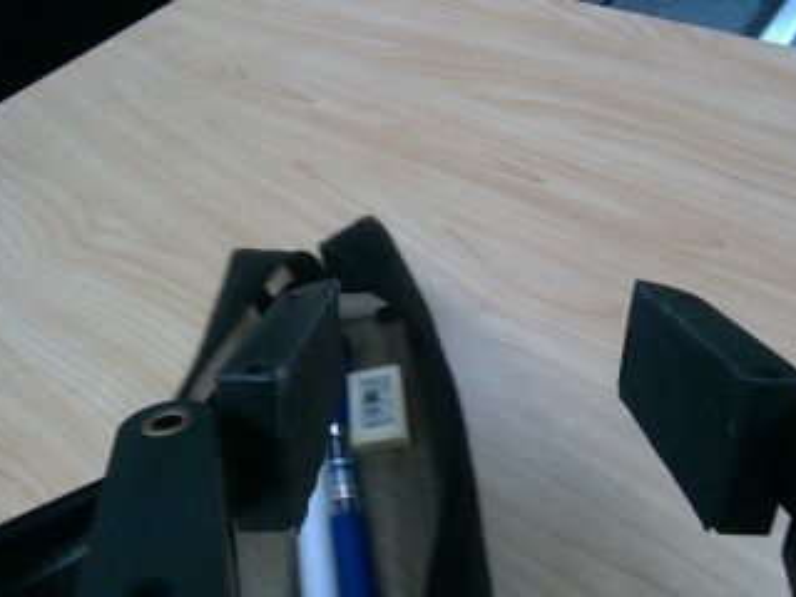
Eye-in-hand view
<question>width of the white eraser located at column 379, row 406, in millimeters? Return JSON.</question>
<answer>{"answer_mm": 22}</answer>
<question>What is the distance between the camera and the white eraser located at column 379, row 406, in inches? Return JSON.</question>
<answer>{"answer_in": 8.8}</answer>
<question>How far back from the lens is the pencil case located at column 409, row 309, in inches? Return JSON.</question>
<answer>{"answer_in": 6.9}</answer>
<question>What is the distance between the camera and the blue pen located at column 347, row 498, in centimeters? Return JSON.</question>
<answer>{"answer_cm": 20.2}</answer>
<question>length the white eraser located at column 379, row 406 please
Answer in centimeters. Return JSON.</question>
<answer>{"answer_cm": 3.5}</answer>
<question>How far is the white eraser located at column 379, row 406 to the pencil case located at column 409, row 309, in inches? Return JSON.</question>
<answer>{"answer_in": 2.5}</answer>
